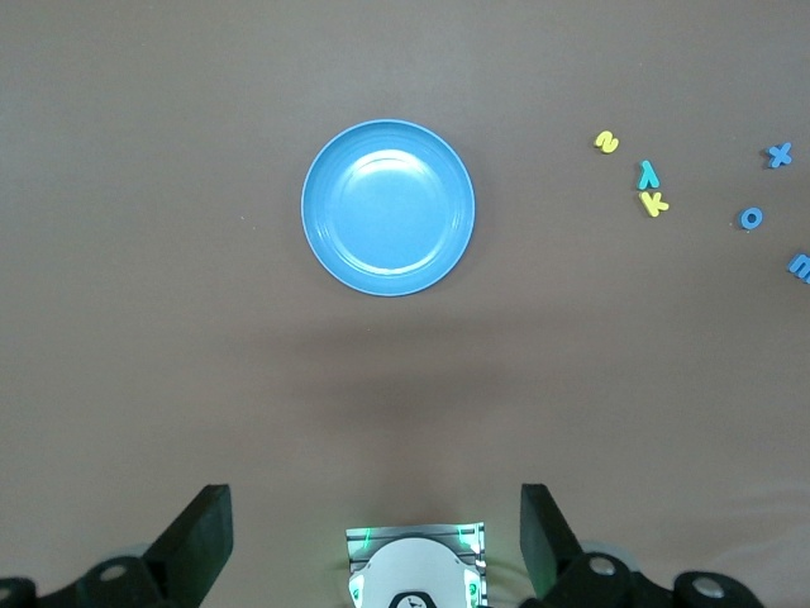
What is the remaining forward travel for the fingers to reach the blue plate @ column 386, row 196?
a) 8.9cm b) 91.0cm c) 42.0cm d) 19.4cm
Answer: c)
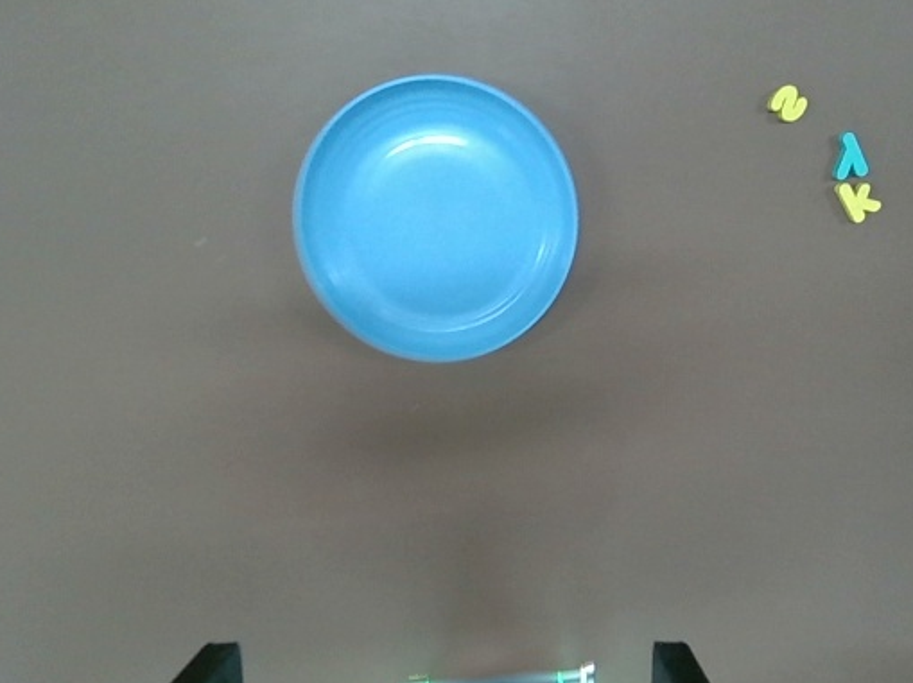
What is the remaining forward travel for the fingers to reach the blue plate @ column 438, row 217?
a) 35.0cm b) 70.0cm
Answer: a)
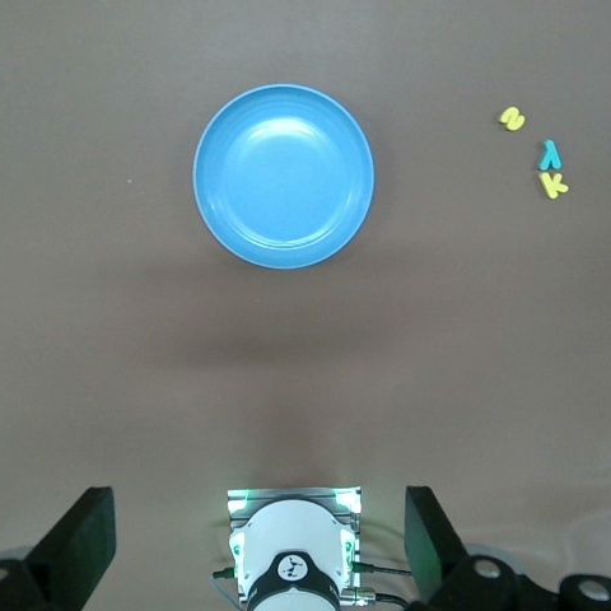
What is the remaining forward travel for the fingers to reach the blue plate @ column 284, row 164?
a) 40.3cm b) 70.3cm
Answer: a)
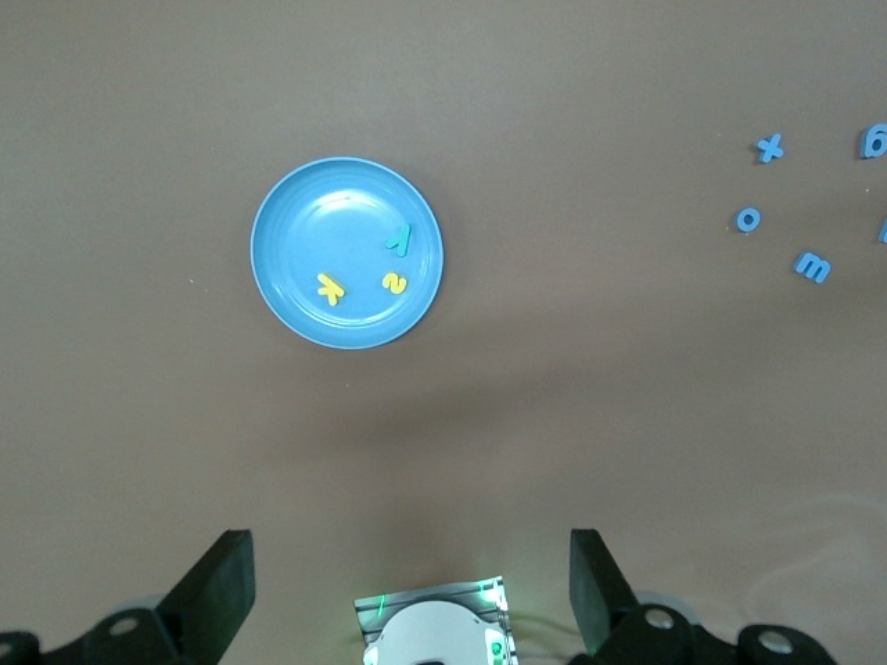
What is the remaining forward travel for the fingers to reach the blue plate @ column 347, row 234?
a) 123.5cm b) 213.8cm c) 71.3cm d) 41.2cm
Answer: d)
